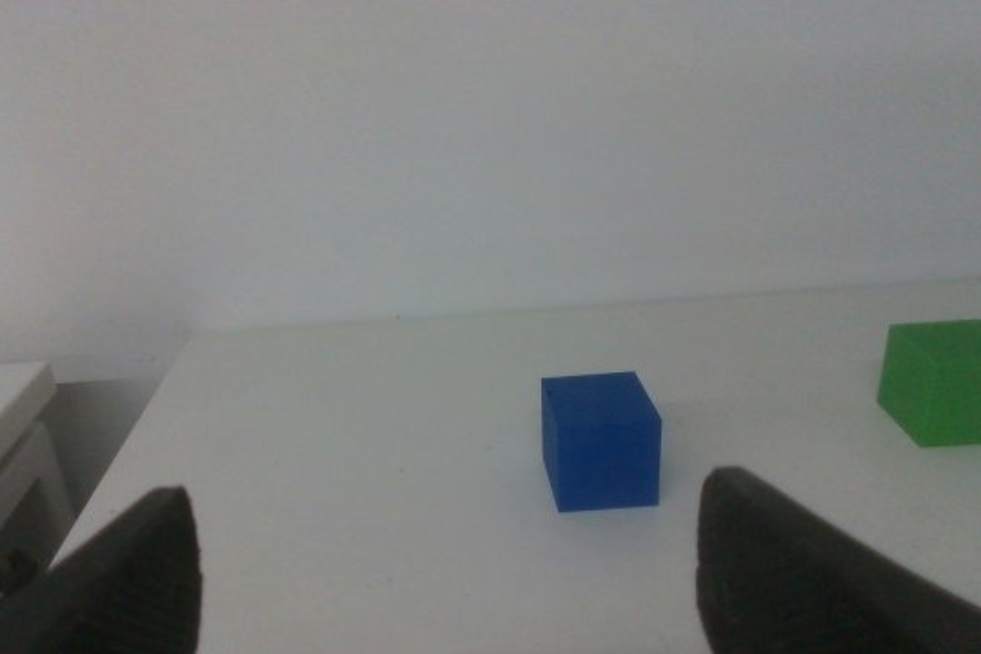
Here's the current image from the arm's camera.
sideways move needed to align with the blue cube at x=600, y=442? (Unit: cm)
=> right by 8.1 centimetres
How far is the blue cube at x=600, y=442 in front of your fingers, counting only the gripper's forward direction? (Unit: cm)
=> 25.8 centimetres
